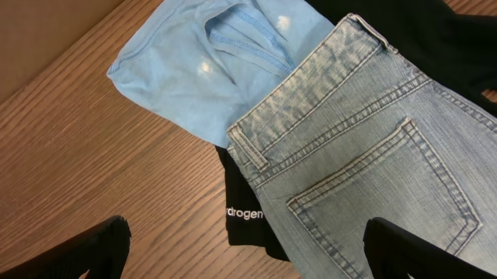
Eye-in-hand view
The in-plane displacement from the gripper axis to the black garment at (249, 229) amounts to 0.3 centimetres right and 12.2 centimetres down.
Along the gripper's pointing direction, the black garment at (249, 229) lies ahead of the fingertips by 12.5 centimetres.
